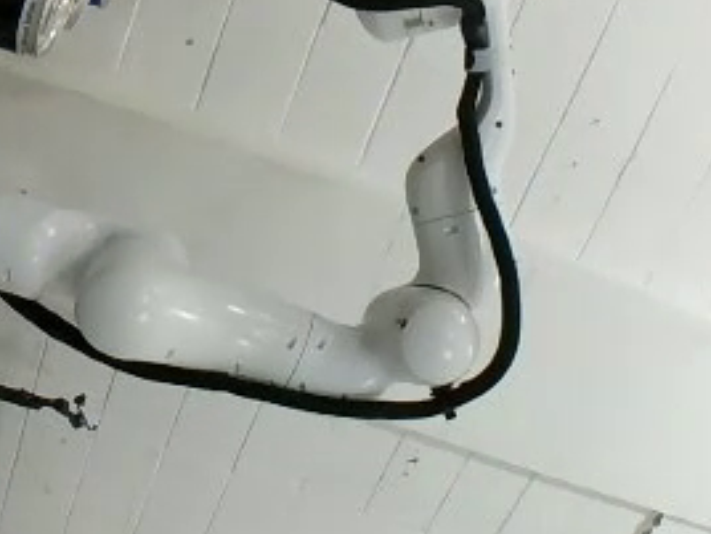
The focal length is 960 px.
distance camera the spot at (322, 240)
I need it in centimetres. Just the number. 224.3
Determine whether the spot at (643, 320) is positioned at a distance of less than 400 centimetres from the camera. Yes
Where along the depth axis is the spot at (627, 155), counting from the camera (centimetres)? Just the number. 221.6
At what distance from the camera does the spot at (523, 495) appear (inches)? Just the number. 102.2
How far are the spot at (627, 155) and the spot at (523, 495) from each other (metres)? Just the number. 0.991
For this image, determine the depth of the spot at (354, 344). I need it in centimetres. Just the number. 99.9
